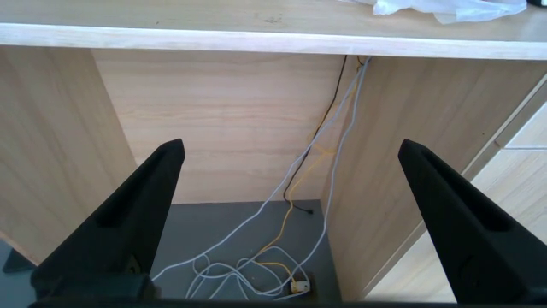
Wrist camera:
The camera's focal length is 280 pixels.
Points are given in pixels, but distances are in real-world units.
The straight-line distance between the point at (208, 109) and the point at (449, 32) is 25 in.
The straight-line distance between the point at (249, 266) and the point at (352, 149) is 21 in.
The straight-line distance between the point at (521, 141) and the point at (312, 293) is 31 in.
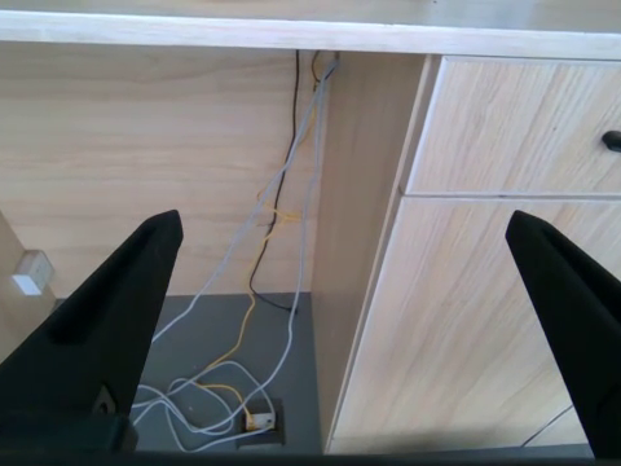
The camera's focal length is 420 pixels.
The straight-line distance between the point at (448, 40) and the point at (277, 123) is 21 in.
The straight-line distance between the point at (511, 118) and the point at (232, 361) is 35 in.
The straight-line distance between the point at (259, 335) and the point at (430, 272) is 28 in.
